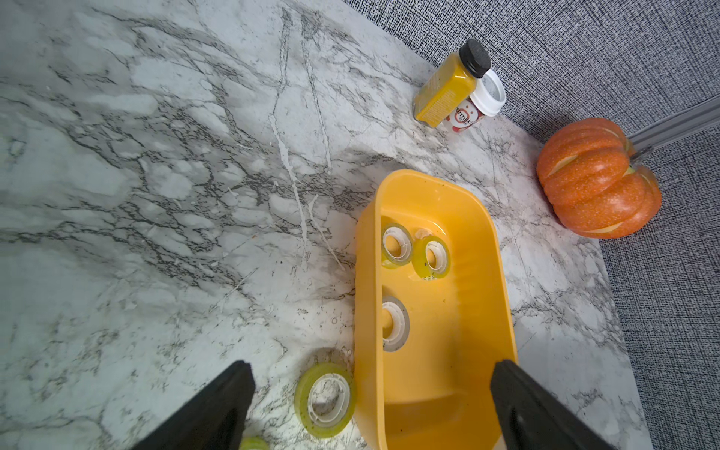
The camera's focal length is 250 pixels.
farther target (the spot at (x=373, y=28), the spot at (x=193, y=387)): spot at (x=373, y=28)
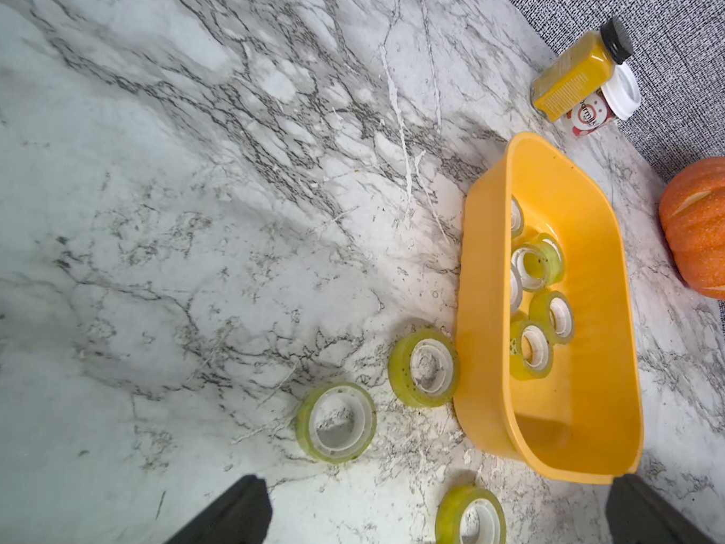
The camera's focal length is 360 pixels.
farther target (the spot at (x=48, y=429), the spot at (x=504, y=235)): spot at (x=504, y=235)
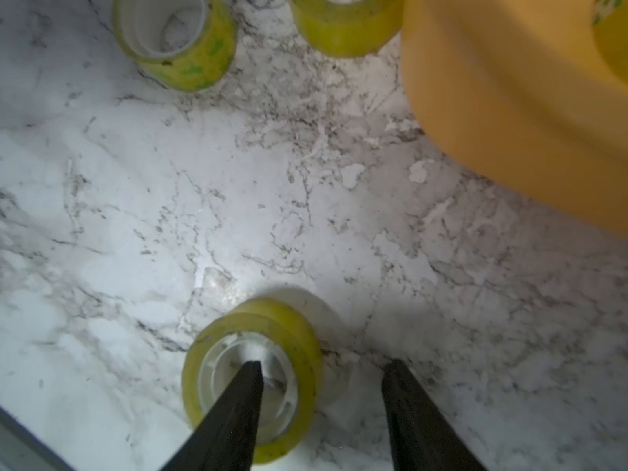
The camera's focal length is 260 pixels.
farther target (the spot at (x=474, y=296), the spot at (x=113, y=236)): spot at (x=113, y=236)
